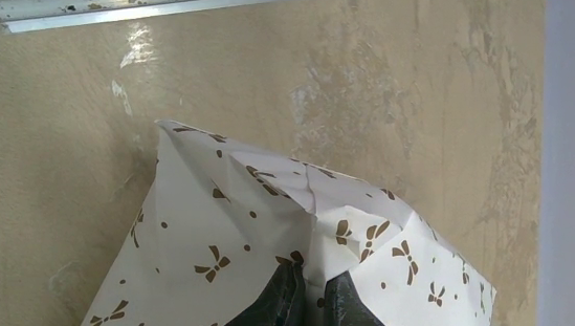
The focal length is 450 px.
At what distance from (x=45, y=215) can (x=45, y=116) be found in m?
0.044

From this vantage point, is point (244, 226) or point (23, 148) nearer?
point (244, 226)

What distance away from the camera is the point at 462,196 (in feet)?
1.325

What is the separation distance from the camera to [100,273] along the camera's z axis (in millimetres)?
230

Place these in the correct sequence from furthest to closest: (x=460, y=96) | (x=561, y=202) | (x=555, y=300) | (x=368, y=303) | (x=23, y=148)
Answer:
(x=555, y=300)
(x=561, y=202)
(x=460, y=96)
(x=23, y=148)
(x=368, y=303)

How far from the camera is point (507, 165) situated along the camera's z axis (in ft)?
1.456

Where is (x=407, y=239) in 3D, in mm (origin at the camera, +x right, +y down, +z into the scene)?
(47, 30, 170)

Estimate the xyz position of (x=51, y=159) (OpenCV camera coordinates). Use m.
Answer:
(-0.103, -0.001, 0.213)

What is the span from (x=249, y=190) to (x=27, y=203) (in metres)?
0.114

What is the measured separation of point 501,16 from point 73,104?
14.06 inches

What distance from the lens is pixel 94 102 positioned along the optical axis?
22.0cm

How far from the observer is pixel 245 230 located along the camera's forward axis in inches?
6.36

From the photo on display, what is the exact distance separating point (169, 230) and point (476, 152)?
0.316 meters

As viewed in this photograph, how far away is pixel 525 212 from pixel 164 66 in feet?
1.397

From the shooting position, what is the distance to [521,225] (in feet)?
1.578

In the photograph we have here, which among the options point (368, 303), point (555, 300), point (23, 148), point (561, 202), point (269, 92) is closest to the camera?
point (368, 303)

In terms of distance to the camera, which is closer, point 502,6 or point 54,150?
point 54,150

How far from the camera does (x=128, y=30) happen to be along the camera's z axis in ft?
0.738

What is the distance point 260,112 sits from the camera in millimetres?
270

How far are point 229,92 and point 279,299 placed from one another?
0.552 feet

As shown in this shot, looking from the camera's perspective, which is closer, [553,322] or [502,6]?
[502,6]

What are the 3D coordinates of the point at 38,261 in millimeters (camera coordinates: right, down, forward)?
(-112, 45, 215)

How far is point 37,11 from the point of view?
0.224 m
